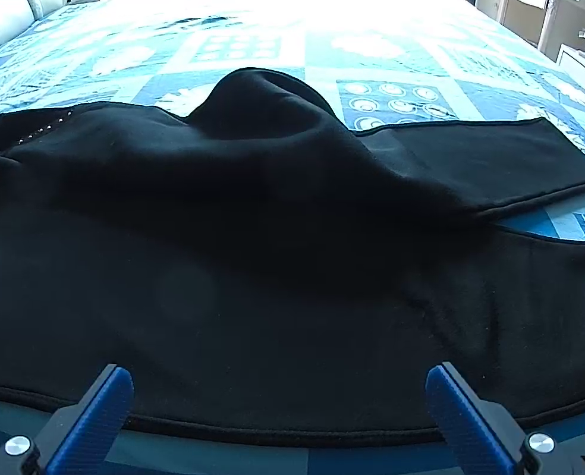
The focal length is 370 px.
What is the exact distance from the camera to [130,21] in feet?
2.636

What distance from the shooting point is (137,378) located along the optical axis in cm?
17.9

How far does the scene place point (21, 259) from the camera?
233 millimetres

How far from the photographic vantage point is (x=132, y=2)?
3.491 feet

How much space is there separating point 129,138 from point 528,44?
1.117 metres

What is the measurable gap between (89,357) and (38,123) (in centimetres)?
35.6

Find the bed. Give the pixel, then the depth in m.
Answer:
[396,56], 0.538 m

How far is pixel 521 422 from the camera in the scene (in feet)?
0.517

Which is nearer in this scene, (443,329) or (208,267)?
(443,329)

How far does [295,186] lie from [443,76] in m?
0.394

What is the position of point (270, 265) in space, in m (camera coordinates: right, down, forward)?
(-0.014, 0.018, 0.235)

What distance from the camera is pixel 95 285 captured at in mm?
220

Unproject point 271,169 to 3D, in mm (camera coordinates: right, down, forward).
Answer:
(-14, -47, 250)

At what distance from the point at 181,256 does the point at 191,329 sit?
5.8 centimetres

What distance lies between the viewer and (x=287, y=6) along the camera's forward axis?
2.625 ft

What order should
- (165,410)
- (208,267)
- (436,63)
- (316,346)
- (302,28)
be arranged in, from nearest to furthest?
(165,410) → (316,346) → (208,267) → (436,63) → (302,28)

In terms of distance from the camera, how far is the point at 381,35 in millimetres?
626

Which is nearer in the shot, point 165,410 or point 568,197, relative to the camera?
point 165,410
